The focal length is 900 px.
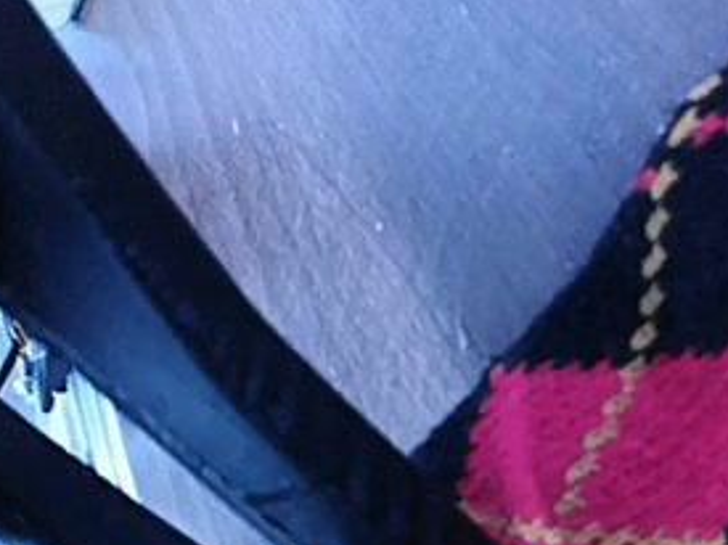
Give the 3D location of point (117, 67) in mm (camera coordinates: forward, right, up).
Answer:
(280, -80, 67)

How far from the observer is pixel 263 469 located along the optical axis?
66mm

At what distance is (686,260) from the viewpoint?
70 millimetres

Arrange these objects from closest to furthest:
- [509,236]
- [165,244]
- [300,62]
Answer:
1. [165,244]
2. [509,236]
3. [300,62]

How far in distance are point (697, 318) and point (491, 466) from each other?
0.029 metres

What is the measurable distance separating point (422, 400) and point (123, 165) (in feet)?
0.198

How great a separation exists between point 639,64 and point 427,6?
1.62 inches

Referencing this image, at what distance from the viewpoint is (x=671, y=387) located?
0.070m

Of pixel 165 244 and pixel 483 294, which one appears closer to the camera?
pixel 165 244

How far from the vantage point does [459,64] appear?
0.353 ft

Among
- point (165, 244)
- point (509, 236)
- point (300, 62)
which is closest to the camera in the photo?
point (165, 244)

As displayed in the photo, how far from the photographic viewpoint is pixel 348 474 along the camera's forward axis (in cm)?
6.6

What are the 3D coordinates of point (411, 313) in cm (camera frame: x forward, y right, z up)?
(11.7, 0.6, -0.5)

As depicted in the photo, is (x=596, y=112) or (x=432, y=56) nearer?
(x=596, y=112)

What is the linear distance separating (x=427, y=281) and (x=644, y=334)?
44 mm

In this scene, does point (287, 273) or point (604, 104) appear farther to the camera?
point (287, 273)

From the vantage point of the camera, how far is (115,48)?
286 millimetres

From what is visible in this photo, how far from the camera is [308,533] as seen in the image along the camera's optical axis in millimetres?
67

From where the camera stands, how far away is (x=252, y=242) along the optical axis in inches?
6.66

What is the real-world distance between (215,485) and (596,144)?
0.048m

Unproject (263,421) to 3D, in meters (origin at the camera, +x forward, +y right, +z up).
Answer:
(0.065, -0.007, -0.011)

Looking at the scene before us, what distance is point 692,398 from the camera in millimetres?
68

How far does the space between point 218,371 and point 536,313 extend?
4.1 cm
